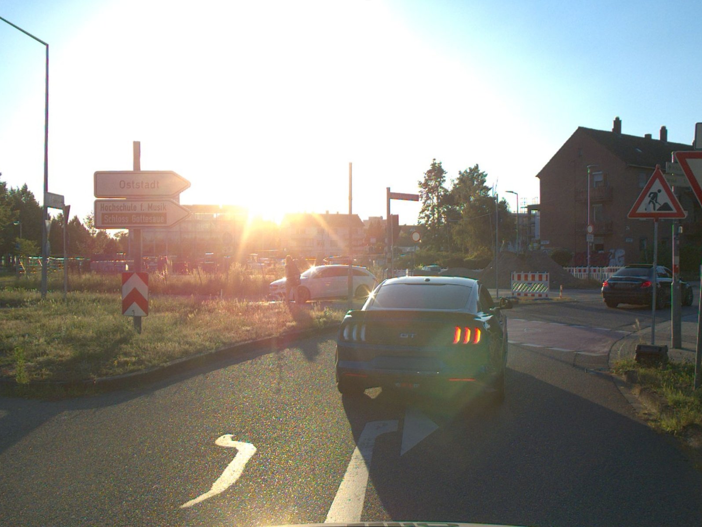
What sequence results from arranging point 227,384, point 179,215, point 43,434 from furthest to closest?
1. point 179,215
2. point 227,384
3. point 43,434

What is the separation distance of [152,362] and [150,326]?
4.95 meters

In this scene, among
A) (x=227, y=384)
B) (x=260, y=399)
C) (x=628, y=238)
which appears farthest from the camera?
(x=628, y=238)

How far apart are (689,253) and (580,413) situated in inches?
2287

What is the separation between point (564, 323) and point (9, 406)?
14.8m

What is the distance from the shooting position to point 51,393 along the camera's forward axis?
8352 mm

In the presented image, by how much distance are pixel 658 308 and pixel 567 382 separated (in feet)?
49.4

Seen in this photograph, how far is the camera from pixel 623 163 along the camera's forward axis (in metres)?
61.4

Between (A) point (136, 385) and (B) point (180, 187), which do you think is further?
(B) point (180, 187)

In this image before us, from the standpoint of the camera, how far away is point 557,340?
15228 millimetres

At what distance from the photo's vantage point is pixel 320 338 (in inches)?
600

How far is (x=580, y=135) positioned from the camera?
6440 cm

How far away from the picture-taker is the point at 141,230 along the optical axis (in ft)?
41.9

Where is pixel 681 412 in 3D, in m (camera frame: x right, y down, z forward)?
(3.38, 1.45, 7.18)

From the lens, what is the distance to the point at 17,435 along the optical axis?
264 inches

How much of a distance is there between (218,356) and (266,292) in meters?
22.4

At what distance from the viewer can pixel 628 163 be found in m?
62.0

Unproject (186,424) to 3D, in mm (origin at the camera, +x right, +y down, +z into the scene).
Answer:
(-1658, 1544, 7177)

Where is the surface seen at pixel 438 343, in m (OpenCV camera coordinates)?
(0.88, 0.77, 7.11)

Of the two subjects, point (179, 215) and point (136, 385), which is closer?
point (136, 385)

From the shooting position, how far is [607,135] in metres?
66.8

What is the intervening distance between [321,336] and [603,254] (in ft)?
172

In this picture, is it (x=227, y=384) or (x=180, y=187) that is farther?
(x=180, y=187)
